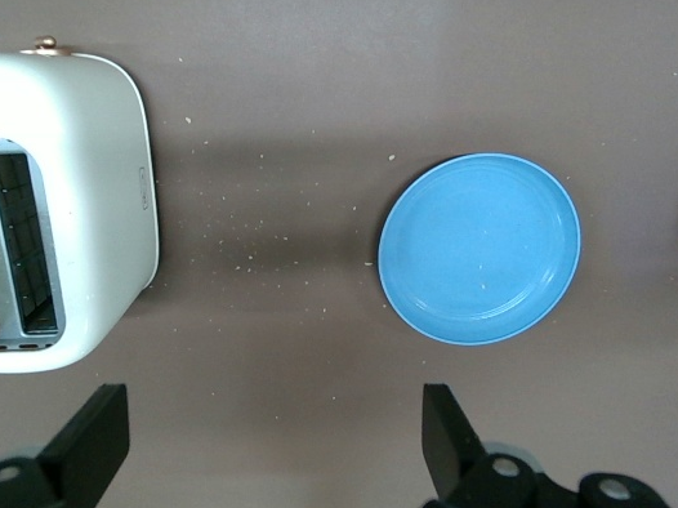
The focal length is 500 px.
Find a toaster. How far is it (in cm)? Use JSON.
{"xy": [41, 125], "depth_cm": 31.0}
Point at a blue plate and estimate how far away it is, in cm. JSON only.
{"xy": [480, 244], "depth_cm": 50.2}
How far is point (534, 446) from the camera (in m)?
0.574
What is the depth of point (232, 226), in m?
0.498
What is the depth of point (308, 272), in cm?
51.3
